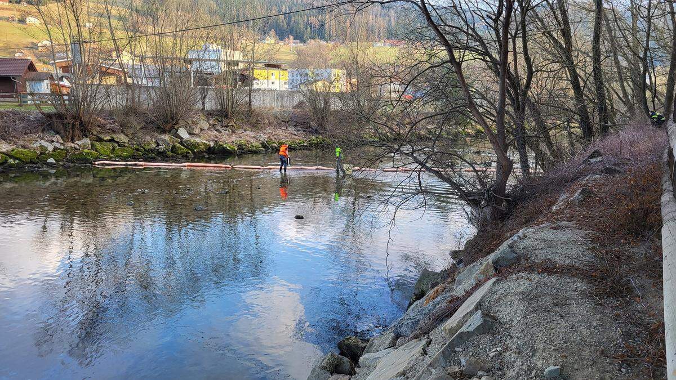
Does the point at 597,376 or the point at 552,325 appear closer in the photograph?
the point at 597,376

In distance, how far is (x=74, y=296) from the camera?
1053cm

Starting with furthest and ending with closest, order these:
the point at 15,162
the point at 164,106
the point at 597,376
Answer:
1. the point at 164,106
2. the point at 15,162
3. the point at 597,376

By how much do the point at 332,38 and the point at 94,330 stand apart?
2941 cm

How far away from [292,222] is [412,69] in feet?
24.2

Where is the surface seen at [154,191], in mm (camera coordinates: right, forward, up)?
(-8254, 22000, -76)

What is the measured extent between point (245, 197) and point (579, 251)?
54.9 ft

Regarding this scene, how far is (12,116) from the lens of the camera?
3158cm

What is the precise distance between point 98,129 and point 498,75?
2913 cm

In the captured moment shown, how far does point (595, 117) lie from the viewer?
16875 millimetres

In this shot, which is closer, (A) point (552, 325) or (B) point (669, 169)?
(A) point (552, 325)

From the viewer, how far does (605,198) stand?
7.67 meters

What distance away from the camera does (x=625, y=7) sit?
18.2 metres

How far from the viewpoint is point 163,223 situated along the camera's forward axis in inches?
650

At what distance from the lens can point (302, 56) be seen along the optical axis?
5622 cm

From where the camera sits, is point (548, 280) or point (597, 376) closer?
point (597, 376)

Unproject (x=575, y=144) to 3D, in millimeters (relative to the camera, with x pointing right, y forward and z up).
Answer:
(8715, 17938, 1675)

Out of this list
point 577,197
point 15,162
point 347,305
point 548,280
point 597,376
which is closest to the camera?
point 597,376

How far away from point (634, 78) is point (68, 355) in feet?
66.7

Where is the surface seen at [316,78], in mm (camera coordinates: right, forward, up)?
(-1987, 44781, 10220)

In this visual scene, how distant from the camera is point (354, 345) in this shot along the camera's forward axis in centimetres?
847

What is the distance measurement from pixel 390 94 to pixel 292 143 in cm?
3378

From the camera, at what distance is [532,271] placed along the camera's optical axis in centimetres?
614
